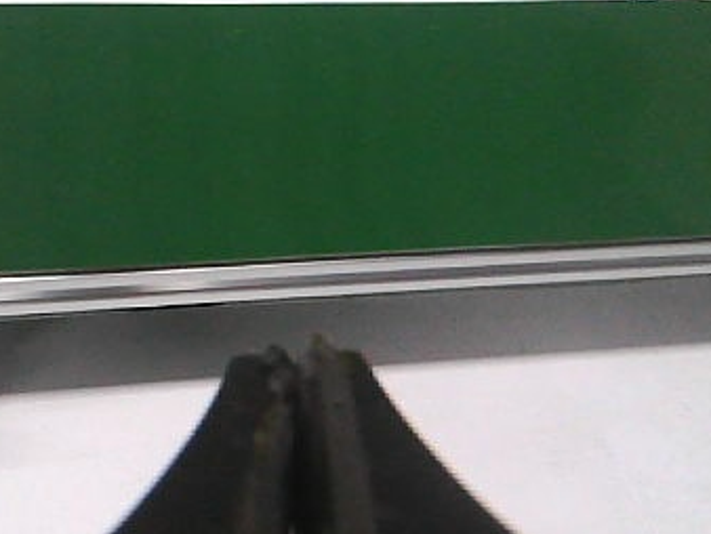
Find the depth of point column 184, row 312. I'd say 0.430 meters.
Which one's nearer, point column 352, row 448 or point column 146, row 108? Point column 352, row 448 is closest.
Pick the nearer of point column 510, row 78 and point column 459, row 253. The nearer one is point column 459, row 253.
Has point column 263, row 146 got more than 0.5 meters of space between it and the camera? no
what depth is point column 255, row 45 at Its depth is about 0.439 meters.
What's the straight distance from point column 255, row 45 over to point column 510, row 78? I get 0.112 meters.
